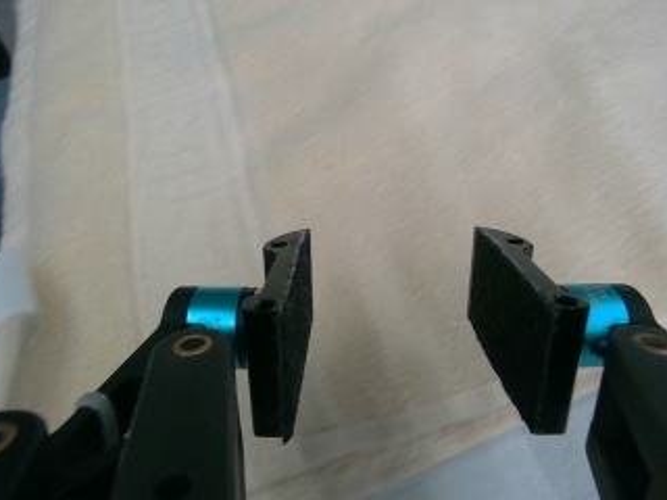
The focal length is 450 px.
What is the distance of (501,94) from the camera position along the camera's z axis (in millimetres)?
180

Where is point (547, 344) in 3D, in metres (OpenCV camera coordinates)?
(0.034, 0.015, 0.071)

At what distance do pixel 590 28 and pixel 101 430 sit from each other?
9.12 inches

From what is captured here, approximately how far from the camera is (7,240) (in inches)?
6.71

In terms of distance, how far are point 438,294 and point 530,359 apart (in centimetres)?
6.4

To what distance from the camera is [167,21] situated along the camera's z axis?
0.754ft

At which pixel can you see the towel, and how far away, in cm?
[486,126], 17.3 cm

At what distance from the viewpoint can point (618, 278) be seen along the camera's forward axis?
5.38 inches

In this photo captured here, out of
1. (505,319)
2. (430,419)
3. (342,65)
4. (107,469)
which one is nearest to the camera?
(107,469)

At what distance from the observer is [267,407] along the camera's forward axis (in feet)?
0.245

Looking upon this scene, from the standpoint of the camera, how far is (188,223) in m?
0.165

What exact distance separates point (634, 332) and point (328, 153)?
126mm

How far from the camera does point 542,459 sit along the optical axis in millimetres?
114

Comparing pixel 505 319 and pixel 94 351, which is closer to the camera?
pixel 505 319

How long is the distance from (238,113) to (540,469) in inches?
6.50

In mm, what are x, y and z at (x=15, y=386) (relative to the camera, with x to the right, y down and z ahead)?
(-96, 41, 139)

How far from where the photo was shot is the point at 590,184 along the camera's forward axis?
15.5 centimetres

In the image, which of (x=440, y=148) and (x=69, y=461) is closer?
(x=69, y=461)
